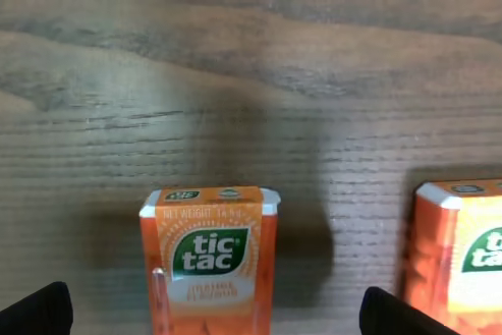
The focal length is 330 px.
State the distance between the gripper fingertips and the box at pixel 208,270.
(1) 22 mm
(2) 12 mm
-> 2
